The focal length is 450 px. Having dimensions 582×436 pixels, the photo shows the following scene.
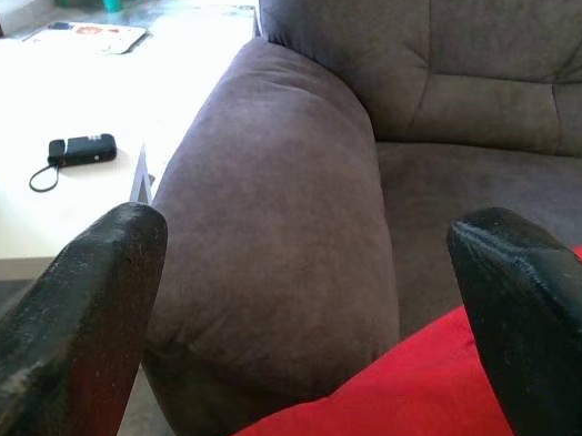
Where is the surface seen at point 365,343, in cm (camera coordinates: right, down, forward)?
(6.5, 10.9, 39.7)

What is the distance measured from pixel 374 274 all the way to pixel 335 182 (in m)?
0.116

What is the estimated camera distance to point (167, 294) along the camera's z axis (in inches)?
14.27

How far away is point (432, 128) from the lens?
80.4 cm

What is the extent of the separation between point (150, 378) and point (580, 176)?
29.45 inches

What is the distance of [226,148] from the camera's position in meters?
0.495

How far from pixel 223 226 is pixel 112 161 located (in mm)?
534

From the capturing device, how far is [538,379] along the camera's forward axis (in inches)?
2.81

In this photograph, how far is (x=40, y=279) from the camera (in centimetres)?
6.7

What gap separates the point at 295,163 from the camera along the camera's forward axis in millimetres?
493

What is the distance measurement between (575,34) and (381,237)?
564 mm

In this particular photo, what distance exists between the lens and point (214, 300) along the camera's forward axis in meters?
0.360

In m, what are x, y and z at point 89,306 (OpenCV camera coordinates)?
(-0.028, 0.012, 0.062)

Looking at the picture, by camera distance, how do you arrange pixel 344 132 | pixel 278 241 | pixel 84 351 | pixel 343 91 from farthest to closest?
pixel 343 91
pixel 344 132
pixel 278 241
pixel 84 351

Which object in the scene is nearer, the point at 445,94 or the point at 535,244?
the point at 535,244

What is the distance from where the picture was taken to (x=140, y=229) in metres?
0.085

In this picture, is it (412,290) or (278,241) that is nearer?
(278,241)

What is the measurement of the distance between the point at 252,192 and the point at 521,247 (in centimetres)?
36.9

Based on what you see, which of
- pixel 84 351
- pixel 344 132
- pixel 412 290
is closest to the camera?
pixel 84 351

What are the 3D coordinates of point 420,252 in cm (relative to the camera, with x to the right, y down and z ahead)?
(16.5, 4.4, 58.1)

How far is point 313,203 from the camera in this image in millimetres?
455

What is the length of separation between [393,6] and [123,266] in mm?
766

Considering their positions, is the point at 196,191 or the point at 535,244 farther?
the point at 196,191
